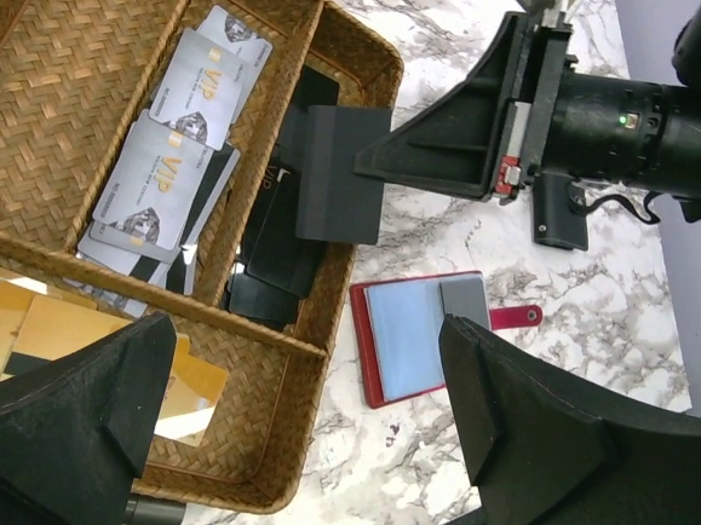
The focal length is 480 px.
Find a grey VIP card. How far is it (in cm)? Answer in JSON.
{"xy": [200, 88], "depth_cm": 34.8}
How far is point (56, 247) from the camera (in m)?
0.295
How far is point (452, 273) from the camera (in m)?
0.464
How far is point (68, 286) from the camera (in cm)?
29.5
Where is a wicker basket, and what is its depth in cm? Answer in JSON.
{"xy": [52, 64], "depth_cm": 30.8}
